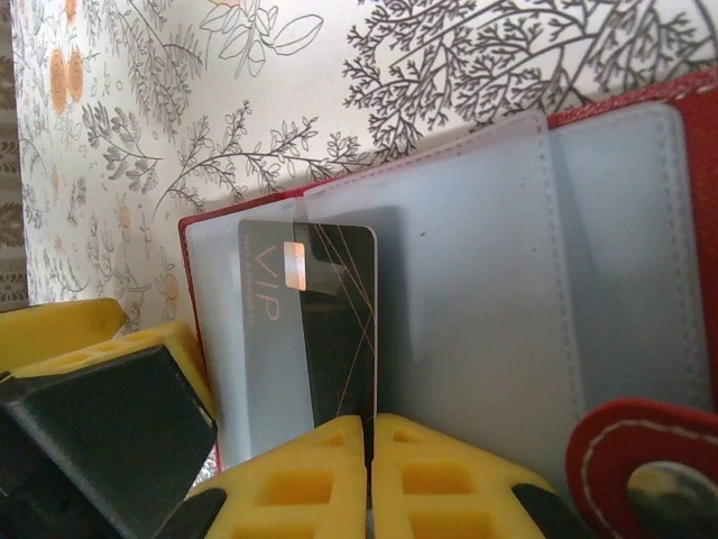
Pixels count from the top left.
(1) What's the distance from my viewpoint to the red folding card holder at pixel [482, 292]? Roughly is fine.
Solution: Approx. 8 cm
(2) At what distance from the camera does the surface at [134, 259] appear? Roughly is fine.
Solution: Approx. 21 cm
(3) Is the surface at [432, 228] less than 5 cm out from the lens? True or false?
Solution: False
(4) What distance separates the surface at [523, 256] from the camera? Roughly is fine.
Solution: Approx. 7 cm
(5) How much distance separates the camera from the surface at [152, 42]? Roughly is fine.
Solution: Approx. 17 cm
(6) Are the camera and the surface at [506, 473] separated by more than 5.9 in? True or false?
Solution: False
